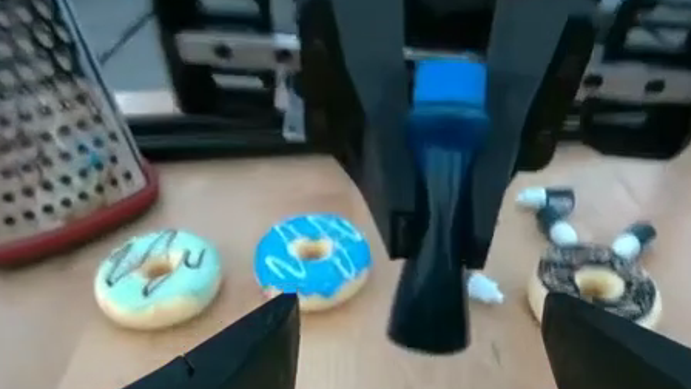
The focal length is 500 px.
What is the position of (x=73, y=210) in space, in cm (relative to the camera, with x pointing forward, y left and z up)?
(39.0, 20.6, -1.3)

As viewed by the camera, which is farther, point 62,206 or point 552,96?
point 62,206

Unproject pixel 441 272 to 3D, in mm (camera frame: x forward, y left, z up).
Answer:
(102, -20, -16)

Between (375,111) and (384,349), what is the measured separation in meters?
0.22

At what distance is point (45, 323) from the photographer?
0.34 metres

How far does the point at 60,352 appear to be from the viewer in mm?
319

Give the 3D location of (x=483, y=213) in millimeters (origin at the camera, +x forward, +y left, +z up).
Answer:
(106, -30, -4)

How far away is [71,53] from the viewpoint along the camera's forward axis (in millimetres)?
361

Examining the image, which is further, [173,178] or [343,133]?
[173,178]

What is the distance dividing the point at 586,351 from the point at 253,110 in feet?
0.46

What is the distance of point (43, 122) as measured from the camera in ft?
1.18

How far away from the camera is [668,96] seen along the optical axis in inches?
6.32

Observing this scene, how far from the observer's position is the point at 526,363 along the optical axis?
0.957 feet

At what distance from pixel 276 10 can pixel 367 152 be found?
0.237 feet

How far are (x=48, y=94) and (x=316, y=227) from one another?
0.673ft

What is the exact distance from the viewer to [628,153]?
0.17 metres

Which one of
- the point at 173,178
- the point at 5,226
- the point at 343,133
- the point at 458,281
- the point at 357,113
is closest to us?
the point at 458,281

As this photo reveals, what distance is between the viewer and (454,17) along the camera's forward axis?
0.16 meters

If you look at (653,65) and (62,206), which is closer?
(653,65)

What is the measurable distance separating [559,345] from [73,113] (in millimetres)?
374

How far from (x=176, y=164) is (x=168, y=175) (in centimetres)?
1.9

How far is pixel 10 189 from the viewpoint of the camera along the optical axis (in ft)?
1.18

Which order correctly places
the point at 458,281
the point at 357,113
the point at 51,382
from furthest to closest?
the point at 51,382 > the point at 357,113 > the point at 458,281
